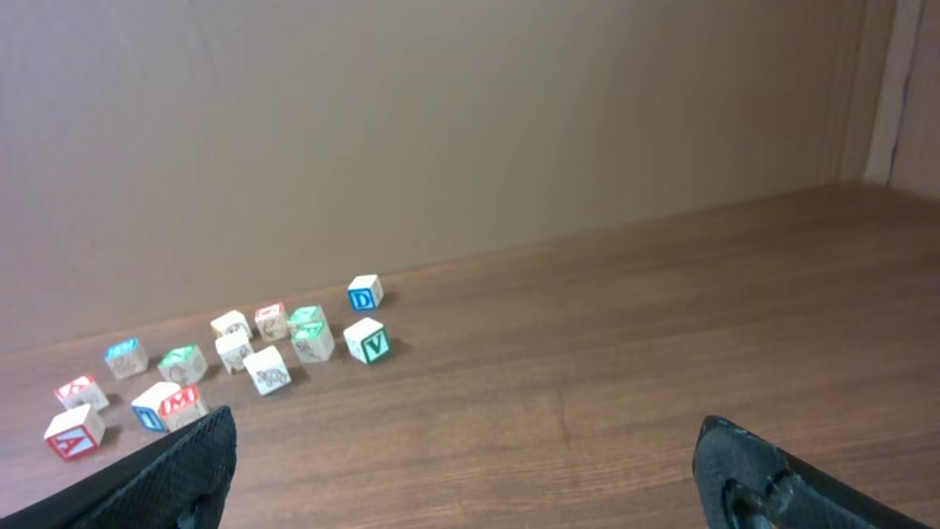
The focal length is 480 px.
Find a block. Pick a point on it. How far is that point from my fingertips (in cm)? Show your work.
Where the fingertips would meet: pixel (464, 438), depth ≈ 9.5 cm
Block: pixel (77, 426), depth ≈ 40.8 cm
Ahead = object depth − fingertip depth = 40.8 − 9.5 = 31.3 cm
Right of the fingertips ≈ -33.6 cm
Down from the fingertips ≈ 10.7 cm
Straight-line distance = √(ahead² + right² + down²) = √(31.3² + (-33.6)² + 10.7²) = 47.2 cm
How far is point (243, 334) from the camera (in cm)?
49.6
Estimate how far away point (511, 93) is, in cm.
54.7
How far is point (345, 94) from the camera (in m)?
0.540
